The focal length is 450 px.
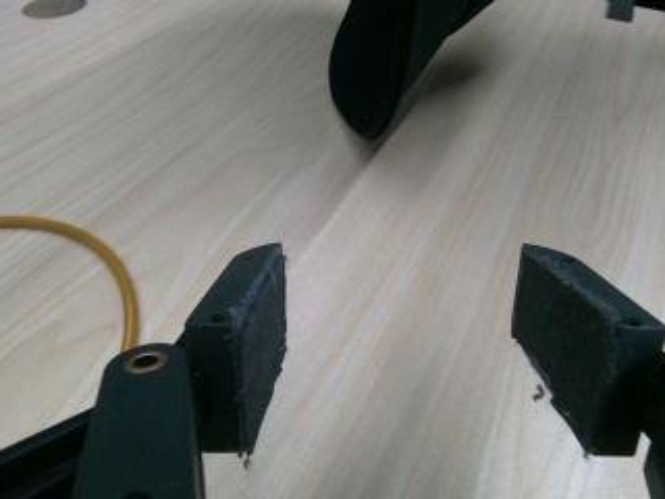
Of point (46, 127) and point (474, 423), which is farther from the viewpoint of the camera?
point (46, 127)

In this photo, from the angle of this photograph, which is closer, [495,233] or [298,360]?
[298,360]

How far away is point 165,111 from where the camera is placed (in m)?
0.293

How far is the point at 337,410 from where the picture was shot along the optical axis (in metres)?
0.166

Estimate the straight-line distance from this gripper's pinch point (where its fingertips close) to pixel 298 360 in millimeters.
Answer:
82

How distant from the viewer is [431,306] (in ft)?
0.633

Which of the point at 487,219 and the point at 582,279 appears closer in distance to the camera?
the point at 582,279

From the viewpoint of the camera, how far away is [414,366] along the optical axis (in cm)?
17.5

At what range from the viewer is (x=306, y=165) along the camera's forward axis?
25.5 centimetres

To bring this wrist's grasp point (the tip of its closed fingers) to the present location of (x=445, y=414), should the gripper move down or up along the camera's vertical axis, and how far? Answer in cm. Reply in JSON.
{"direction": "down", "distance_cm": 5.3}

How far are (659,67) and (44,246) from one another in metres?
0.413

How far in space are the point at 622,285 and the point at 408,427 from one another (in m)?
0.120

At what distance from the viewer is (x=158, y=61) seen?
33.3 centimetres

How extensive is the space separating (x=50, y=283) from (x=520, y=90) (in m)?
0.297

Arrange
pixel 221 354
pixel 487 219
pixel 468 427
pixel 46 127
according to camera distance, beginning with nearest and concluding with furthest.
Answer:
pixel 221 354 < pixel 468 427 < pixel 487 219 < pixel 46 127

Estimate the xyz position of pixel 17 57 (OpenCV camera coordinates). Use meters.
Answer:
(-0.227, -0.139, 0.340)

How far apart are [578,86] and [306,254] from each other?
0.772ft

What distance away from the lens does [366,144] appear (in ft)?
0.872

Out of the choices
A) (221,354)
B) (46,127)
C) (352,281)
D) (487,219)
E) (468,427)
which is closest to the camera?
(221,354)

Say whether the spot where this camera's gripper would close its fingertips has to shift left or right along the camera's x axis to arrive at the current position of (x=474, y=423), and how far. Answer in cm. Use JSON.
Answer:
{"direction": "right", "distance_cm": 3.5}

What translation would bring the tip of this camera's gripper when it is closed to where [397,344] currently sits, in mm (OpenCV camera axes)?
(10, 31, 70)

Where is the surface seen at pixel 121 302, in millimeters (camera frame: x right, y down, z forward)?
(-90, 23, 198)

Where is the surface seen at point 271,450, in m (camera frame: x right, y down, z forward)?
(-0.021, 0.070, 0.158)

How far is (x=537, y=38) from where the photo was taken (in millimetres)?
347

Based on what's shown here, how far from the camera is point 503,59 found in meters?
0.328

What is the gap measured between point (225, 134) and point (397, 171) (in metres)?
0.107

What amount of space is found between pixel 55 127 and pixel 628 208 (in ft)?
1.091
